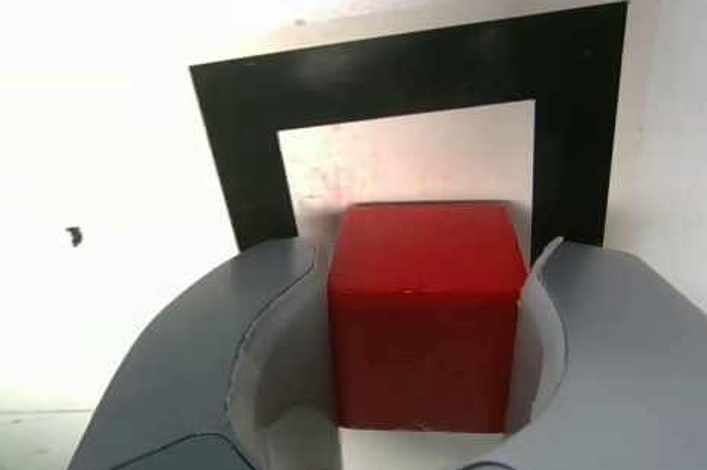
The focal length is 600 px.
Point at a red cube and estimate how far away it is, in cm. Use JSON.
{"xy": [425, 315], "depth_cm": 11.6}
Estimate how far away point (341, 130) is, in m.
0.146
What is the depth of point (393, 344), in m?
0.121
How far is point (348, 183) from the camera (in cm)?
15.4
